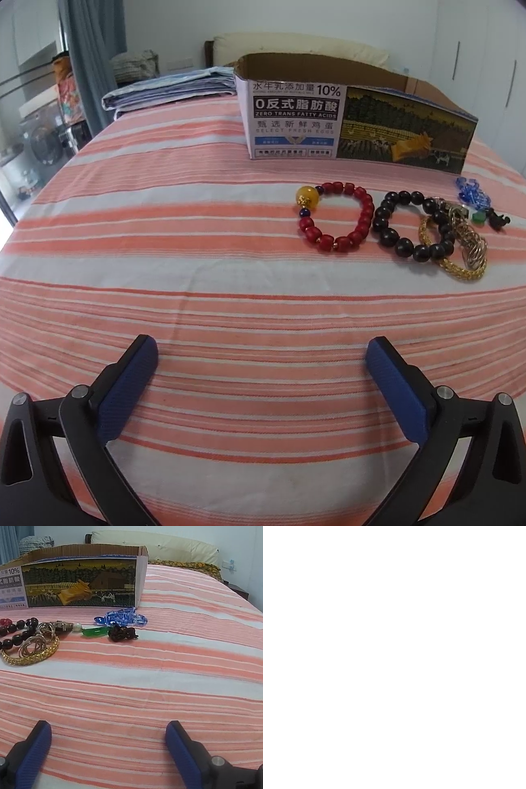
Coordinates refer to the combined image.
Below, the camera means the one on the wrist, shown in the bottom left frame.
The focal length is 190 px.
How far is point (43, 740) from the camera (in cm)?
9.7
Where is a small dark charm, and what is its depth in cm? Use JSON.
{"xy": [122, 633], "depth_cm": 20.8}
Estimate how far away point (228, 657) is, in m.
0.19
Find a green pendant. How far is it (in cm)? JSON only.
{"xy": [95, 633], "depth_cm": 21.6}
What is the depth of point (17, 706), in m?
0.14
